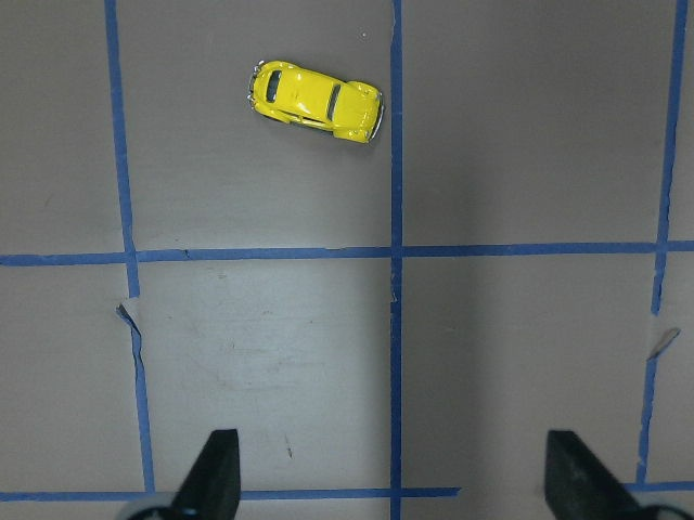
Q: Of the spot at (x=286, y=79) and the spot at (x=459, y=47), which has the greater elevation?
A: It's the spot at (x=286, y=79).
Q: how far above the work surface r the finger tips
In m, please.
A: The tips are 0.30 m up.
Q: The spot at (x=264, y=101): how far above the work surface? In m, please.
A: It's 0.02 m up.
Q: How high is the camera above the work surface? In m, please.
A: It's 0.45 m up.
